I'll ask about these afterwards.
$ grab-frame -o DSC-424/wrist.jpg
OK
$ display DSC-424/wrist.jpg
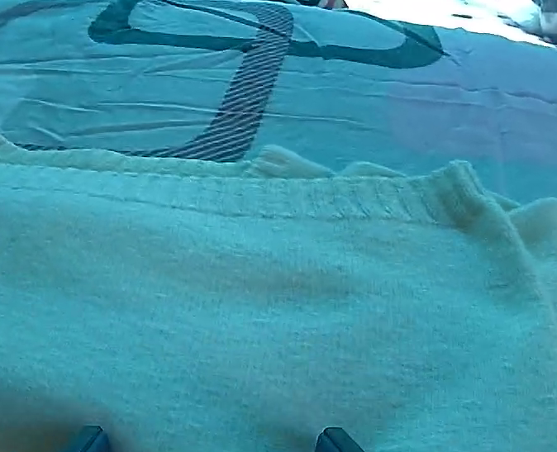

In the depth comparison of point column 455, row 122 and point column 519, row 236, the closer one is point column 519, row 236.
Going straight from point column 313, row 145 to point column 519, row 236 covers 11.7 centimetres.
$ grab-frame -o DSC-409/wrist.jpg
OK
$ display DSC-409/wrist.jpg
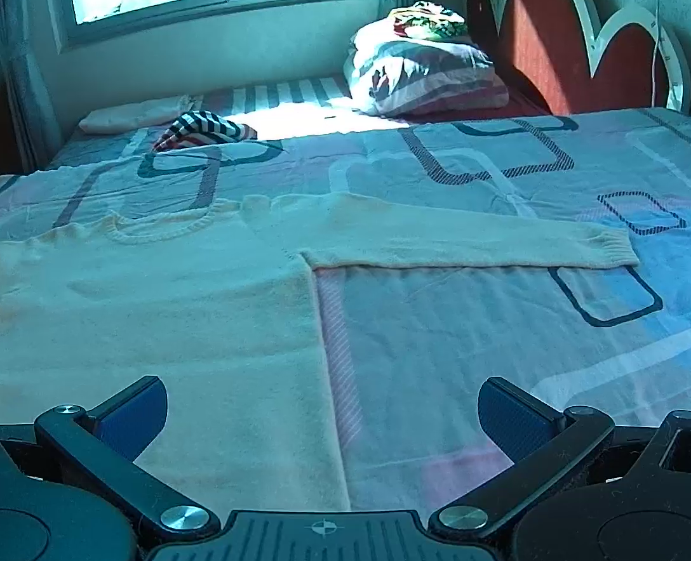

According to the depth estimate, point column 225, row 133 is 122.5 centimetres from the camera.
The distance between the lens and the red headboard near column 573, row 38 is 128.5 centimetres.
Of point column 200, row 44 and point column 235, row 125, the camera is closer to point column 235, row 125.
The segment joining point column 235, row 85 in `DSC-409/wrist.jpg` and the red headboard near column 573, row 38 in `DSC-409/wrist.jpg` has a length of 155.8 centimetres.
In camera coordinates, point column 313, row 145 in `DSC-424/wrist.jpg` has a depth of 31.2 centimetres.
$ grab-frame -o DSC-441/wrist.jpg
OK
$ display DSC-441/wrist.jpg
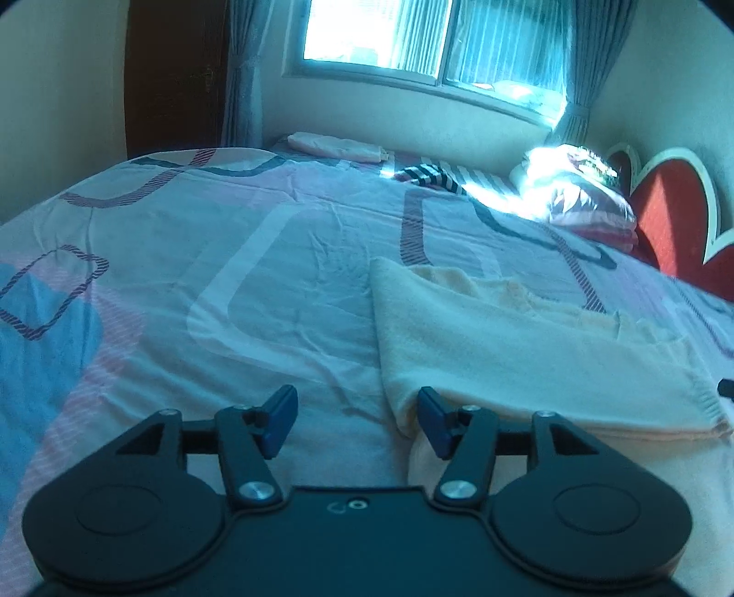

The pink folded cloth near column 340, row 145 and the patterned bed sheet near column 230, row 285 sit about 159.7 centimetres from each other.
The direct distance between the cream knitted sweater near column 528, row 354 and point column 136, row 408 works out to 25.7 centimetres.
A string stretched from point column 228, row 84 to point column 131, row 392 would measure 200.6 centimetres.
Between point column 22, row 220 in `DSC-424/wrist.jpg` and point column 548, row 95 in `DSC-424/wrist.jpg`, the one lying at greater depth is point column 548, row 95 in `DSC-424/wrist.jpg`.
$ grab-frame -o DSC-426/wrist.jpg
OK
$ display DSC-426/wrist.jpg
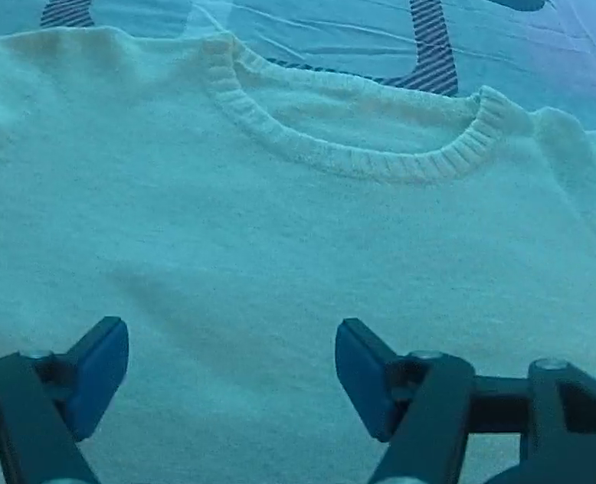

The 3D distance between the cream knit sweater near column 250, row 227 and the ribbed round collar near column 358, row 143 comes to 7.8 centimetres.
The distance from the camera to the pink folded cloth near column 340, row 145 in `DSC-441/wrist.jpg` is 161.1 centimetres.
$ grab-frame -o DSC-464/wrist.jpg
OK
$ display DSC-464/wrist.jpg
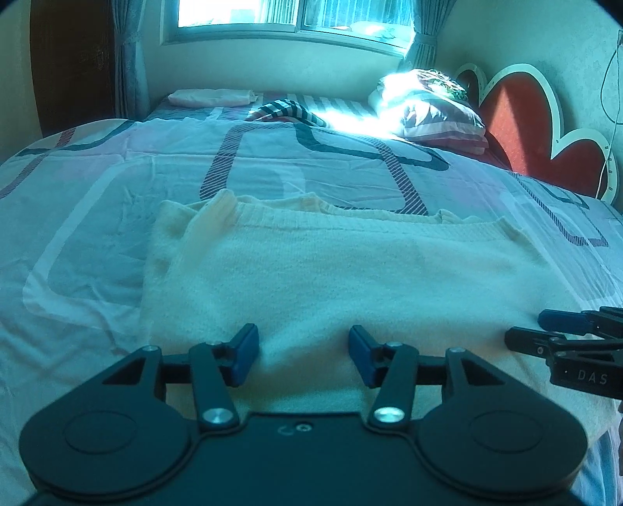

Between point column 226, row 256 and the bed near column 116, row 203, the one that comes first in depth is point column 226, row 256.
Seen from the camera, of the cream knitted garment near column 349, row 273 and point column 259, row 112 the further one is point column 259, row 112.
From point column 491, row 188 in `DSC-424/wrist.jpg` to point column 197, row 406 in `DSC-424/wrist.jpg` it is 18.6 centimetres.
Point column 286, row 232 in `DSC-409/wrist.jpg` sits 56.0 centimetres from the camera.
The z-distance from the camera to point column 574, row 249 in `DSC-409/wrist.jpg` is 50.3 centimetres.
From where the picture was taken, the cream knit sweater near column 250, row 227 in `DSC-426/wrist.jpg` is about 23.9 centimetres away.
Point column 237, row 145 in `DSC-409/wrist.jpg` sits 79.8 centimetres from the camera.
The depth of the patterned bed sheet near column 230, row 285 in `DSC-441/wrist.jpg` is 24.8 centimetres.
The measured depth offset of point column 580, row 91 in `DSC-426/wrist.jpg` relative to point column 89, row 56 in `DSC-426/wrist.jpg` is 8.5 centimetres.
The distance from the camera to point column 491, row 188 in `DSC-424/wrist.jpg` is 28.5 centimetres.
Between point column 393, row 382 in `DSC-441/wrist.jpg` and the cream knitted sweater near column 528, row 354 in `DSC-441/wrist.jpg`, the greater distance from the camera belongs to the cream knitted sweater near column 528, row 354 in `DSC-441/wrist.jpg`.
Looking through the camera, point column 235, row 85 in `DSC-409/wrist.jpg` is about 213.9 centimetres away.
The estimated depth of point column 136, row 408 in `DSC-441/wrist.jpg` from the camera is 15.2 centimetres.
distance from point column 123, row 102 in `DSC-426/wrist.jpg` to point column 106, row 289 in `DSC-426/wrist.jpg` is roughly 10.5 centimetres
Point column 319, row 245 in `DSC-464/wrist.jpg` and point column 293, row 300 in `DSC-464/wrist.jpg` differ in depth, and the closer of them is point column 293, row 300 in `DSC-464/wrist.jpg`.
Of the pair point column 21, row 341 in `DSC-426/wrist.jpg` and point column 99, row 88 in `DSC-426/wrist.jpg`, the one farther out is point column 99, row 88 in `DSC-426/wrist.jpg`.
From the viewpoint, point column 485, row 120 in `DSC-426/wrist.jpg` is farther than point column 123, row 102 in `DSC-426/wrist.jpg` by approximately 4.6 centimetres.
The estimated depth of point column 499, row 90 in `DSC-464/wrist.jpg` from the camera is 116.5 centimetres.
